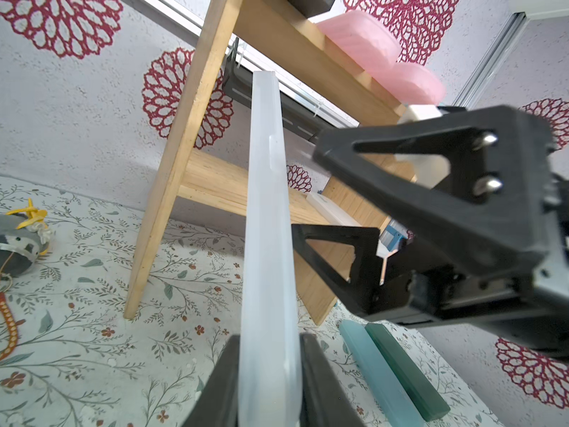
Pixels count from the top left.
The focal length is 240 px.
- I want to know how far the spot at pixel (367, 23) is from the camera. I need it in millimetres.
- 241 mm
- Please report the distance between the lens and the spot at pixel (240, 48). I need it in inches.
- 20.5 in
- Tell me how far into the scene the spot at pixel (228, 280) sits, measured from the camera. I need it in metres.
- 0.506 m
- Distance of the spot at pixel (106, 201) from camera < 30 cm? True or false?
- false
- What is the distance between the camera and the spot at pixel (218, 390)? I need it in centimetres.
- 6.4 cm
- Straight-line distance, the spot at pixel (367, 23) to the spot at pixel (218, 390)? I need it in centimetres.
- 30.3 cm
